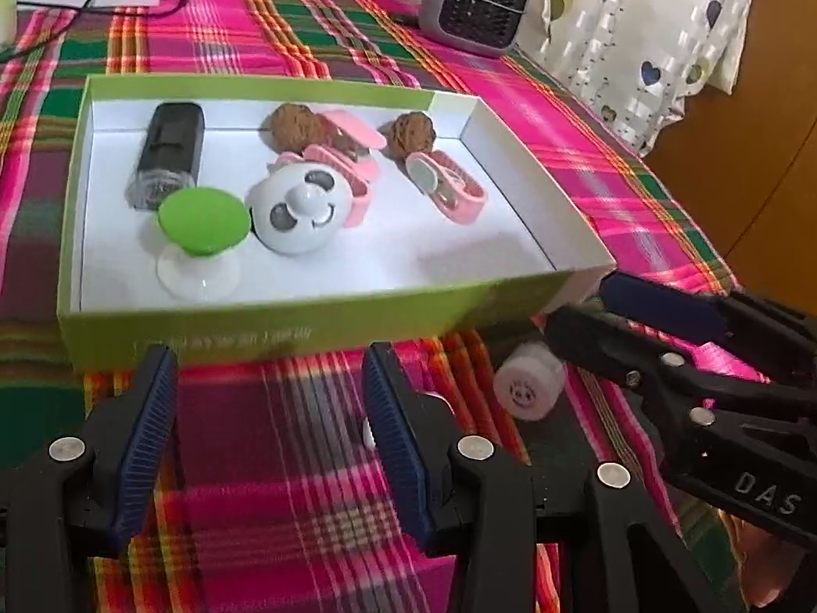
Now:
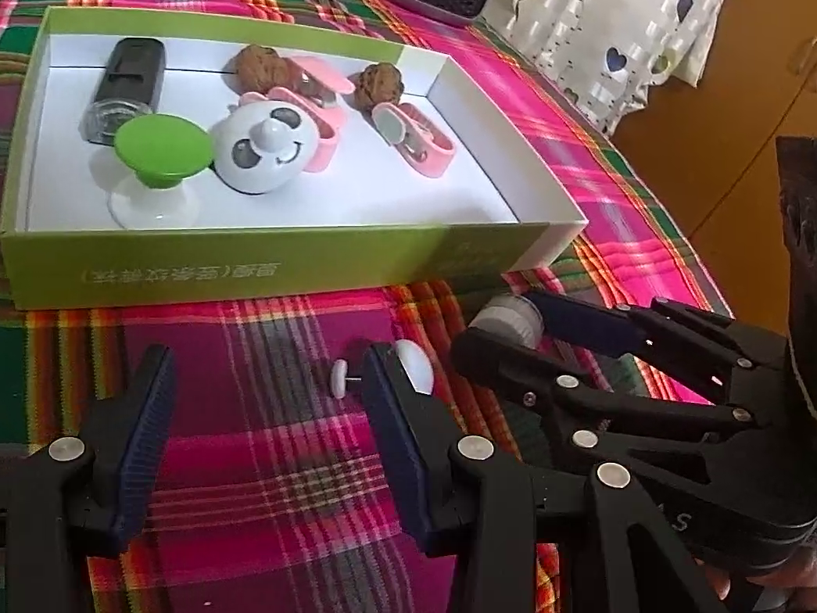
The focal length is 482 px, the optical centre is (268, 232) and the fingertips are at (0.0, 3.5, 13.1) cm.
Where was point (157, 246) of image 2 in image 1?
[201, 315]
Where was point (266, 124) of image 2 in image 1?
[300, 189]
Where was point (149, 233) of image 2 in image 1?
[194, 304]
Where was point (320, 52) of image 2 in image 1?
[352, 105]
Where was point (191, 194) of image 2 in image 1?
[233, 259]
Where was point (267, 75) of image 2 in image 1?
[302, 134]
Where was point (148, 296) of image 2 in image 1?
[195, 359]
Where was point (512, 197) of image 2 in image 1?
[544, 240]
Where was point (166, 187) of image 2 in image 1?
[208, 256]
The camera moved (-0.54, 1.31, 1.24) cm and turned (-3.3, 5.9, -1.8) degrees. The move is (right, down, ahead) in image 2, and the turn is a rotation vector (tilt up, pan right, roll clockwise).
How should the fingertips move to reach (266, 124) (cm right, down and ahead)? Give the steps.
In image 1: (300, 189)
Lens distortion: small
With the camera's turn undone = (300, 189) rotated by (3.3, -5.9, 1.8) degrees = (252, 161)
Parallax in y = 161 - 124 = 37 px
Pixels from centre = 161 - 232 = -71 px
Depth = (focal length * move down - pixels from centre * move ahead) / parallax = (482 * 1.31 - (-71) * 1.24) / 37 = (631.42 - (-88.04)) / 37 = 719.46 / 37 = 19.4 cm
Right of the camera = (x - centre x) * depth / focal length = (266 - 268) * 19.4 / 482 = -0.1 cm
Down from the camera = (y - centre y) * depth / focal length = (124 - 232) * 19.4 / 482 = -4.3 cm
From the fingertips = (right, down, depth) - fingertips = (-0.1, -4.3, 19.4) - (0.0, 3.5, 13.1) = (-0.1, -7.8, 6.3) cm
Would closing now pinch that exact spot? no
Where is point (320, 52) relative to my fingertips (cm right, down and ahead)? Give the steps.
In image 1: (352, 105)
Lens distortion: too large to triangulate
Depth: about 25.7 cm
Right of the camera: about 2.9 cm
Down from the camera: about -10.1 cm
From the fingertips = (right, down, depth) - fingertips = (2.9, -10.1, 25.7) - (0.0, 3.5, 13.1) = (2.9, -13.6, 12.6) cm
Would closing now pinch that exact spot? no
